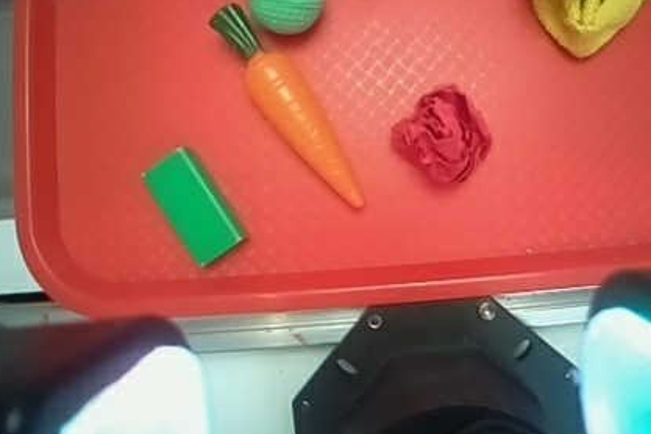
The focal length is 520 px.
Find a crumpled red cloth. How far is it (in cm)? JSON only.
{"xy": [442, 135], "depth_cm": 24.4}
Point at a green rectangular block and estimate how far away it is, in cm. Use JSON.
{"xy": [194, 206], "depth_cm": 27.1}
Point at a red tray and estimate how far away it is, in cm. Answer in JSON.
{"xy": [551, 236], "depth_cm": 28.3}
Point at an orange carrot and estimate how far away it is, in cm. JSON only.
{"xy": [302, 119], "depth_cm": 26.8}
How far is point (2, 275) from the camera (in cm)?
27.7
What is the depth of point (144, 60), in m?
0.284
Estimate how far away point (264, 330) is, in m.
0.279
